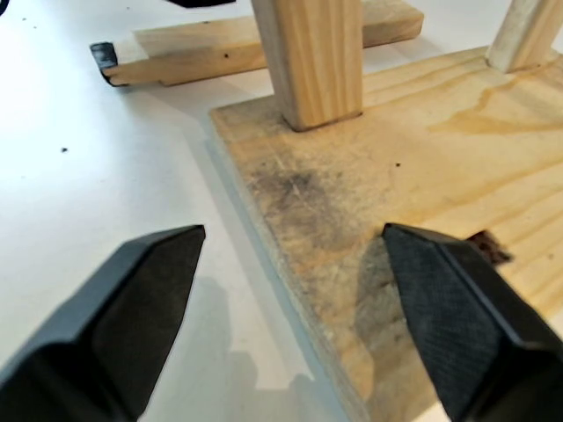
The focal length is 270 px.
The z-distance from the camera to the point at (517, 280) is 9.6 cm.
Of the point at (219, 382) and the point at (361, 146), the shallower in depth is the point at (219, 382).
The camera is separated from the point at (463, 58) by 18.2 cm.
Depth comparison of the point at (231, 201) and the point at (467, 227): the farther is the point at (231, 201).
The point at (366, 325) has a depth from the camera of 8.6 cm.
